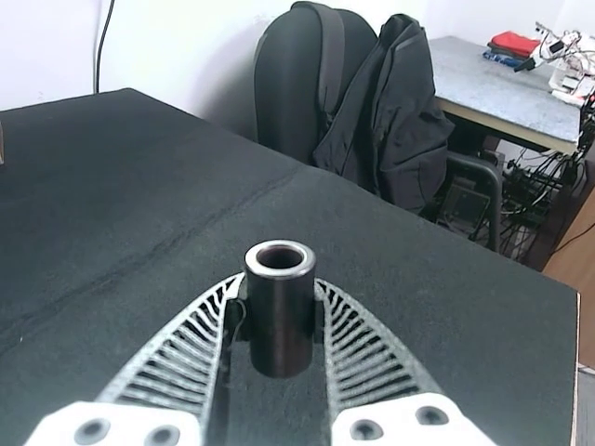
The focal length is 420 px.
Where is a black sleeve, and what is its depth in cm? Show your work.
Position in the image: (280, 325)
Edge pixels: (280, 240), (280, 377)
Apparent size = 377 - 240 = 137 px
Actual size ≈ 4.1 cm
Depth = focal length × actual size / apparent size = 420 × 4.1 / 137 = 12.6 cm
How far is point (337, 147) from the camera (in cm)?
79.5
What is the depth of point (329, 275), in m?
0.37
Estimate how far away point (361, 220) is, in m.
0.44
